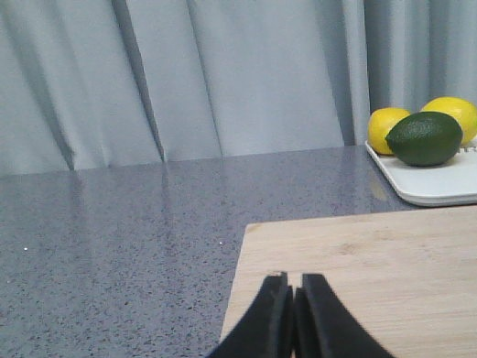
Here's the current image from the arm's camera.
Query: How far is the dark green fruit at <426, 139> beyond where the jaws currently end, along the gripper axis, in cm?
Result: Roughly 41.1 cm
Query: you're the gripper. is the wooden cutting board at <471, 292> less than 30 cm from your fingertips? (yes/no)
Result: Yes
Query: In this wrist-cam shot, is the dark green fruit at <426, 139> on the left or the right side of the fingers?
Result: Right
